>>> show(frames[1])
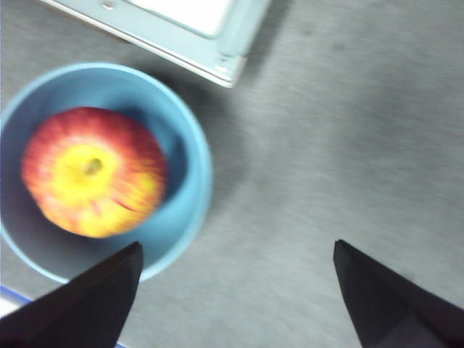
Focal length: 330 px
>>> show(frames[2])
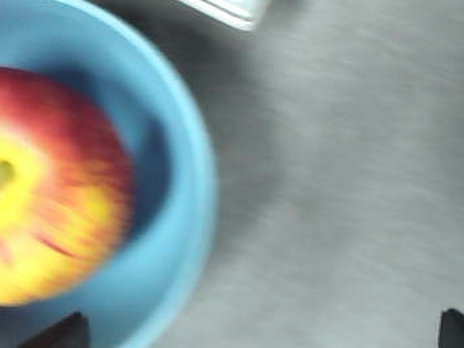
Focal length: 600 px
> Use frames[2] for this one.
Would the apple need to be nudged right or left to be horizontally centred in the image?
right
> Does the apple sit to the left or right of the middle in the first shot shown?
left
